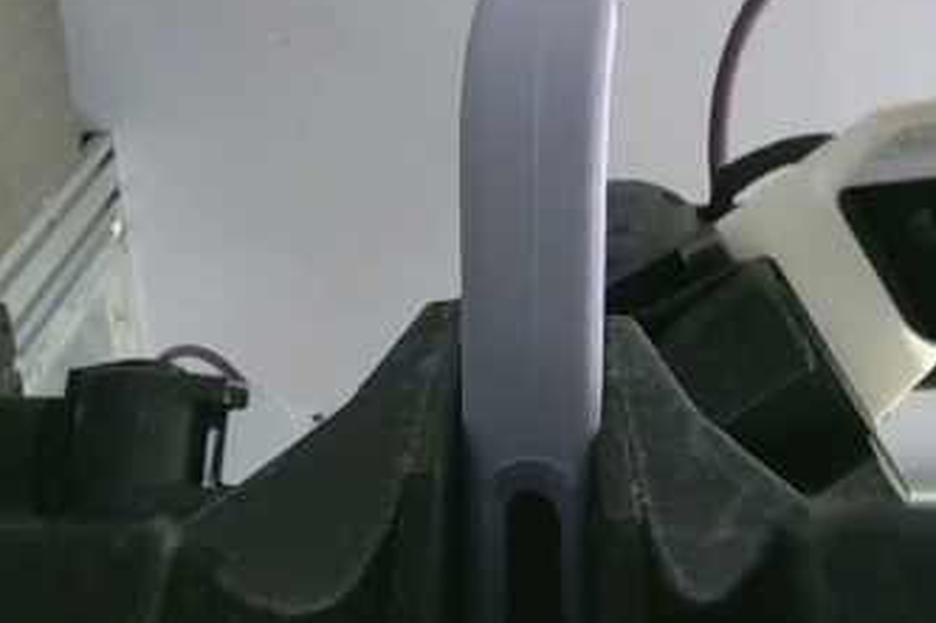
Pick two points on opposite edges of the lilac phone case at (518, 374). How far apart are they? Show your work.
Actual size ~ 1.2 cm
Edge pixels: (460, 371), (601, 380)
Apparent size = sqrt((601 - 460)**2 + (380 - 371)**2) = 141 px
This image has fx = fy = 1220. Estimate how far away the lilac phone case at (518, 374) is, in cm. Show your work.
Depth = focal length * actual size / apparent size = 1220 * 1.2 / 141 = 10.4 cm
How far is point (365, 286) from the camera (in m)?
0.89
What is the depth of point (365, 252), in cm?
87.6
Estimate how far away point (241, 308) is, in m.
0.89
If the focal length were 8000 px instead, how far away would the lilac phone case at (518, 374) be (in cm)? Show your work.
Depth = focal length * actual size / apparent size = 8000 * 1.2 / 141 = 68.1 cm
